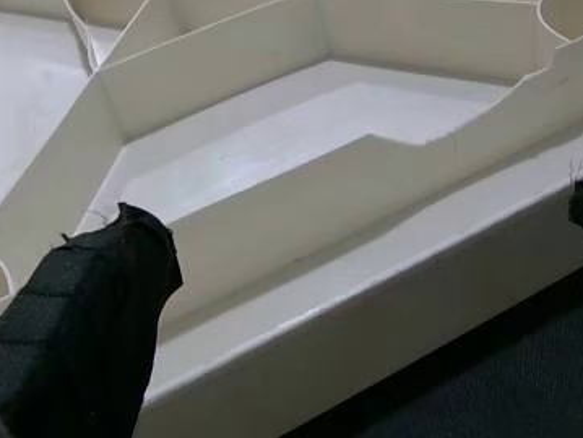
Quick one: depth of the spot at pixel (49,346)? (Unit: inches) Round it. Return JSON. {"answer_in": 3}
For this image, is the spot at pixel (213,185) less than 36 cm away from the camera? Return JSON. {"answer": true}
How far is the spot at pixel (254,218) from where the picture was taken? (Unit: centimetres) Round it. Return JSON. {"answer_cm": 16}
